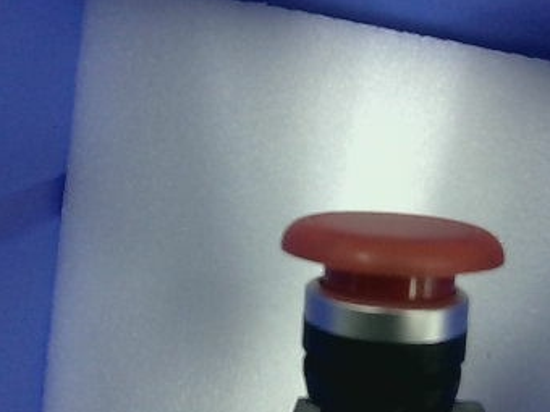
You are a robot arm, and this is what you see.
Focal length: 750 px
Could you estimate how far the red button near [392, 341] is from the camera?
A) 41.1 cm B) 7.2 cm C) 23.0 cm D) 12.9 cm
=> D
depth of the surface at [366, 220]
A) 23.8 cm B) 5.3 cm C) 14.4 cm D) 8.7 cm
=> C
Quick one: depth of the surface at [89, 325]?
A) 12.2 cm B) 7.0 cm C) 4.0 cm D) 21.3 cm
=> D
How far from the camera would you say the surface at [93, 272] is?
A) 21.0 cm B) 10.0 cm
=> A
What's the z-distance of the surface at [439, 109] from the camera?
A) 19.3 cm B) 38.3 cm
=> A
Need depth of the surface at [228, 163] from the camera.
A) 37.2 cm B) 20.1 cm
=> B
Please report the distance between the lens and the surface at [160, 377].
A) 21.4 cm B) 34.5 cm C) 55.6 cm D) 89.7 cm
=> A
What is the depth value of the surface at [86, 403]?
A) 36.9 cm B) 21.7 cm
=> B
